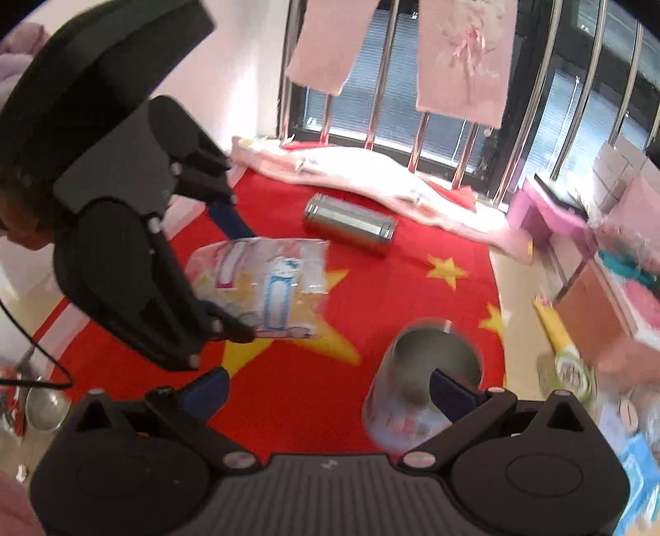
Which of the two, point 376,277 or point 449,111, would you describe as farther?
point 449,111

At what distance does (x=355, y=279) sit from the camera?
0.449 metres

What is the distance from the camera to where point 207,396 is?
10.6 cm

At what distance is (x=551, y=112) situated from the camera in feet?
1.830

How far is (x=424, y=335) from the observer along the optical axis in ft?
0.778

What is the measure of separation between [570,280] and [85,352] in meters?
0.815

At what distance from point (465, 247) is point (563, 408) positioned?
0.541m

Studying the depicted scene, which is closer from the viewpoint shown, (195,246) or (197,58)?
(195,246)

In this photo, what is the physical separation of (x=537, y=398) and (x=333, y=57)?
2.567ft

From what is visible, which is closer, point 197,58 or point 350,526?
point 350,526

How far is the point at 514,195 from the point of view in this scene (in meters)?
0.706

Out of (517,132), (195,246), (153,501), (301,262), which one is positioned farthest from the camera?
(517,132)

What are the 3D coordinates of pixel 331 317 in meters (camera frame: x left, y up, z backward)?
(0.000, -0.026, -0.390)

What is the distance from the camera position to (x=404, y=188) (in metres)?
0.661

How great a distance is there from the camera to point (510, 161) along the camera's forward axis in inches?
26.58

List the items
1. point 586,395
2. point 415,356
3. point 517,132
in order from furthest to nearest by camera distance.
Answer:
point 517,132
point 586,395
point 415,356

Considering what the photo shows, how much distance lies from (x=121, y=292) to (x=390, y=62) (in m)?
0.827

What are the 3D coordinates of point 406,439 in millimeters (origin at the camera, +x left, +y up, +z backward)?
(-62, -119, -231)

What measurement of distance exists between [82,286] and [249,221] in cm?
46.1

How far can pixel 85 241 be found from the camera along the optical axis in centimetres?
8.0

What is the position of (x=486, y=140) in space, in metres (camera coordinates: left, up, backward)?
(-0.443, 0.447, -0.710)

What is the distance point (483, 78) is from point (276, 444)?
758 mm

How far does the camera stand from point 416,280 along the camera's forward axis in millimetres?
467
